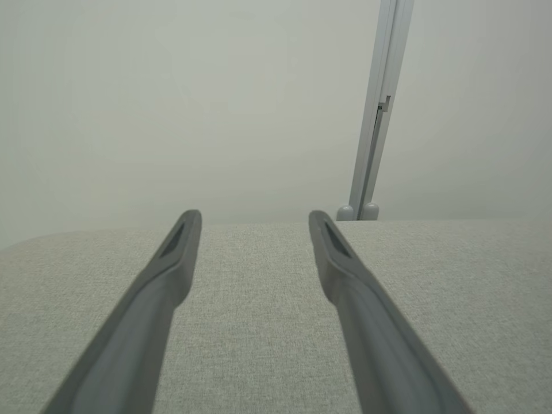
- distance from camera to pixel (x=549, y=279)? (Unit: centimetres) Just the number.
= 30.1
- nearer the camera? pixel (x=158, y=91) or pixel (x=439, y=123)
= pixel (x=158, y=91)
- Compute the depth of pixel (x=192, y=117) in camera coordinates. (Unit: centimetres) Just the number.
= 59.7
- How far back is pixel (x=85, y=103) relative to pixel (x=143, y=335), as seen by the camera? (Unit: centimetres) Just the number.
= 50.7
